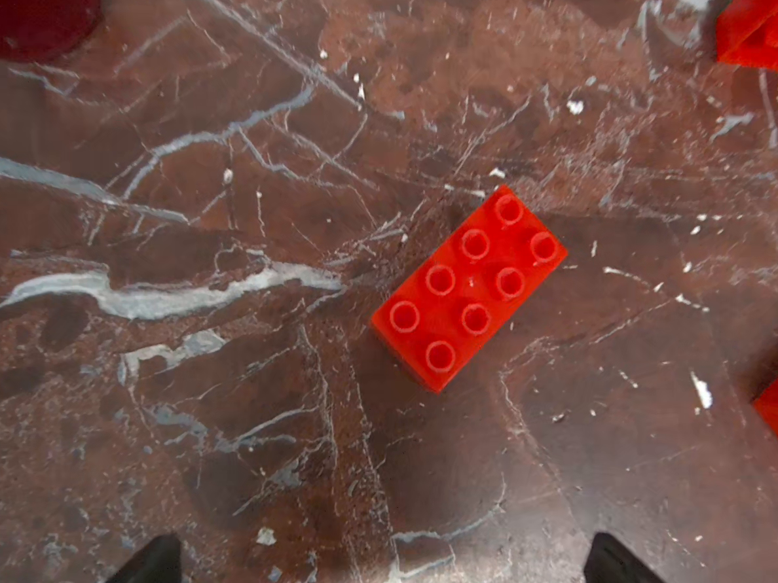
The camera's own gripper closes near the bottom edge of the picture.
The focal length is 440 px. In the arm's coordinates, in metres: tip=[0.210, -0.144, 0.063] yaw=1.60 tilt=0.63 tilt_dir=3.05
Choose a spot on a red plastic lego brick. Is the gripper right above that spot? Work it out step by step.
Red plastic lego brick: at (443, 315)
Where the gripper would land: (363, 498)
Gap right in the image ≈ 0.025 m
Gap up in the image ≈ 0.056 m
Image right, in the arm's axes = (cos(yaw), sin(yaw)) = (cos(1.60), sin(1.60)) = (-0.029, 1.000)
Image up, in the arm's axes = (-sin(yaw), cos(yaw)) = (-1.000, -0.029)
Move = gap right × image right + gap up × image up = 0.025 × (-0.029, 1.000) + 0.056 × (-1.000, -0.029) = (-0.057, 0.023) m
Goal = tip + move = (0.210, -0.144) + (-0.057, 0.023) = (0.153, -0.121) m
Distance to move = √((-0.057)² + 0.023²) = 0.061 m
Lined up (within 0.02 m)? 0.061 ≥ 0.02, so no
